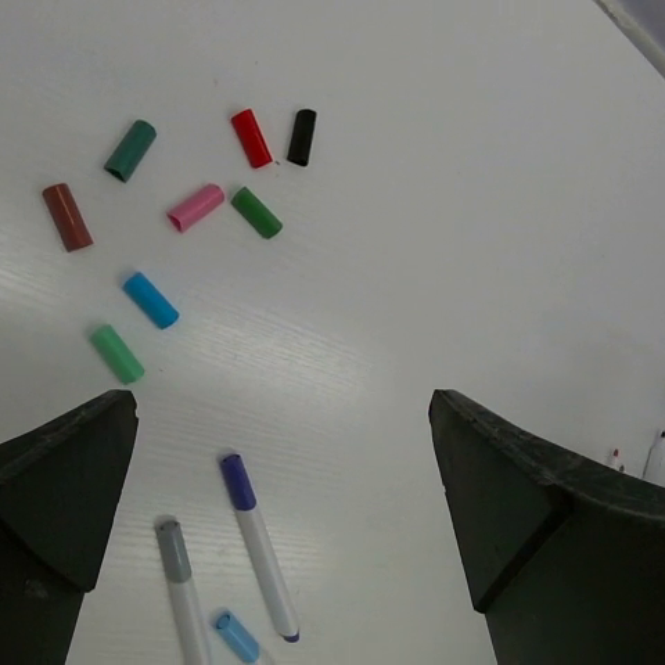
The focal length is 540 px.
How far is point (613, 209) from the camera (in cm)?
47.6
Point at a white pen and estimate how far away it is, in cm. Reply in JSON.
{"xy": [254, 532], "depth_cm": 31.3}
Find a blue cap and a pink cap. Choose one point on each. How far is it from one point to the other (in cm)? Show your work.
Blue cap: at (236, 477), depth ≈ 30.1 cm
Pink cap: at (208, 197), depth ≈ 28.5 cm
Gap in the image plane ≈ 15.2 cm
Depth gap = 30.1 - 28.5 = 1.6 cm
Total distance = √(gap in the image plane² + depth gap²) = √(15.2² + 1.6²) = 15.3 cm
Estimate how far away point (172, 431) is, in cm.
28.8
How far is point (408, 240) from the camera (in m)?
0.36
